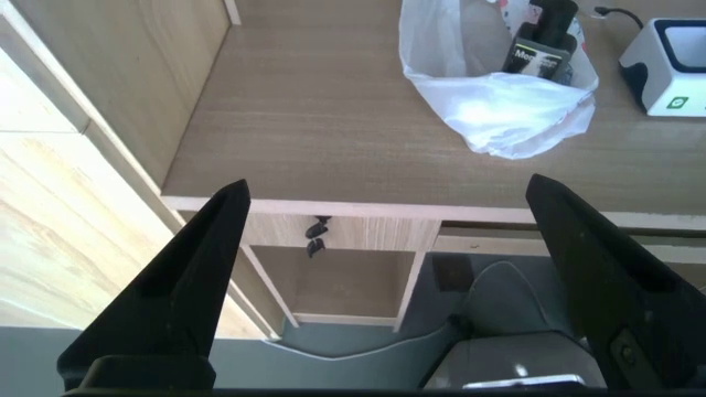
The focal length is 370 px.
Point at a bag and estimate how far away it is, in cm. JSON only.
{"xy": [513, 111], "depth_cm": 37.8}
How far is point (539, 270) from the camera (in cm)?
107.9
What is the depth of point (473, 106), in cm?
38.4
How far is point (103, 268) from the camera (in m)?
0.529
